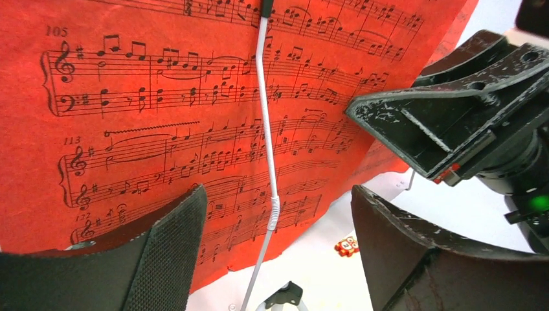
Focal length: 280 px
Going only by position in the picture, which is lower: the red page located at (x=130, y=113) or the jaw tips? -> the jaw tips
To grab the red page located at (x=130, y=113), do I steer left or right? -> left
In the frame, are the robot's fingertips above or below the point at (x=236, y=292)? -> above
